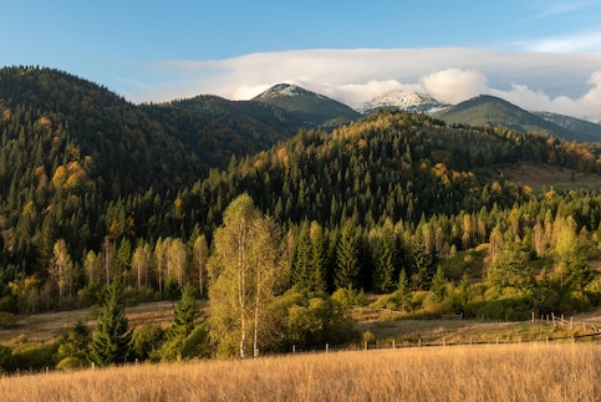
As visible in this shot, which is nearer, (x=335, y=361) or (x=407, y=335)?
(x=335, y=361)

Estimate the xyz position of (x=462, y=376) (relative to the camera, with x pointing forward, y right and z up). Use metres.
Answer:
(7.80, 2.98, -3.23)

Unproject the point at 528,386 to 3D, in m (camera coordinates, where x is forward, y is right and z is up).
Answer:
(6.68, 3.60, -2.94)

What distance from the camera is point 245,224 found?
108 ft

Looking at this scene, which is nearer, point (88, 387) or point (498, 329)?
point (88, 387)

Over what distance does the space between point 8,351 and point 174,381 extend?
37145mm

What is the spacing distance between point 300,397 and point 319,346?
3235cm

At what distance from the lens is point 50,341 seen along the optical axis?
162ft

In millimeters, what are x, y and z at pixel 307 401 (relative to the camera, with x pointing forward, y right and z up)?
(6758, 125, -3148)

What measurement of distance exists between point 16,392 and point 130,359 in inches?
1159

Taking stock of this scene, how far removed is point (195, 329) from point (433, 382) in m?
34.1

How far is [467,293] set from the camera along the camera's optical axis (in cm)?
5975

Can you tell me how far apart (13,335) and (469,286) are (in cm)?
6669

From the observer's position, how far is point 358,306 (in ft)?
213

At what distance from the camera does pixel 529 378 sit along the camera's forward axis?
7.04 metres

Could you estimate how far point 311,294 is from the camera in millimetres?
56108

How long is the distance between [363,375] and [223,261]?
81.6ft

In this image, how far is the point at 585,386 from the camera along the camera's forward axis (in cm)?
631

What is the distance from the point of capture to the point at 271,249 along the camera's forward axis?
32772 mm

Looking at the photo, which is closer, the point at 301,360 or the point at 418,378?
the point at 418,378

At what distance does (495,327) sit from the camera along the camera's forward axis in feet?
133

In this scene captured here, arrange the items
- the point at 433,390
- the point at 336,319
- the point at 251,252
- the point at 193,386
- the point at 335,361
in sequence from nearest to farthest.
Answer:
the point at 433,390 < the point at 193,386 < the point at 335,361 < the point at 251,252 < the point at 336,319

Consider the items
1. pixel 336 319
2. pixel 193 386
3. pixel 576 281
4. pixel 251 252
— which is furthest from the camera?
pixel 576 281
